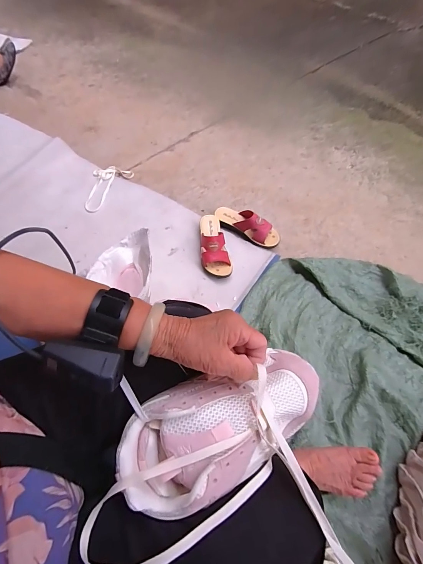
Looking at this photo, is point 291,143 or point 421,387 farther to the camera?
point 291,143

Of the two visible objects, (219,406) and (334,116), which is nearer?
(219,406)

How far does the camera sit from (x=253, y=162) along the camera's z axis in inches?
46.05

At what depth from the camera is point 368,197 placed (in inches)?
43.31

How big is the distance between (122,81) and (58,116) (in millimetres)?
413

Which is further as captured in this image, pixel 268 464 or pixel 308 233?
pixel 308 233

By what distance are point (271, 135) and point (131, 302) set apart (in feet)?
4.09

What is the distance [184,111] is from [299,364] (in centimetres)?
139.0

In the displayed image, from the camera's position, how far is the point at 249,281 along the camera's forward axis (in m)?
0.89

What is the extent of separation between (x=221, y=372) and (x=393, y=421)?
654 millimetres

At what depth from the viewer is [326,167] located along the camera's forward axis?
1.19 m

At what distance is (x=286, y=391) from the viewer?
32.0cm

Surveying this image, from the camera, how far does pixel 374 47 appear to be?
1.78 meters

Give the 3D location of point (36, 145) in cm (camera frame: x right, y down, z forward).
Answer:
(-75.1, -58.3, 117.6)

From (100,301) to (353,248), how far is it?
0.92 m

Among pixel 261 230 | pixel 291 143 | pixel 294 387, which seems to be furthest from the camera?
pixel 291 143

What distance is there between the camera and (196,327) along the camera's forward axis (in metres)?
0.29

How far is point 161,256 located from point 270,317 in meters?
0.39

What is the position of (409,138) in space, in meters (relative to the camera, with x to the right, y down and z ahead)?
(0.846, -0.622, 1.304)

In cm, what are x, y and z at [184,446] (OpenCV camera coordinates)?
(-2.7, 15.6, 28.3)

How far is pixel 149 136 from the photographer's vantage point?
1.25 meters

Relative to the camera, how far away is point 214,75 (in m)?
1.53

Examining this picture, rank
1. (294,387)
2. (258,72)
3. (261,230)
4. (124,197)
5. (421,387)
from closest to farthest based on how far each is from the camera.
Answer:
(294,387), (421,387), (261,230), (124,197), (258,72)
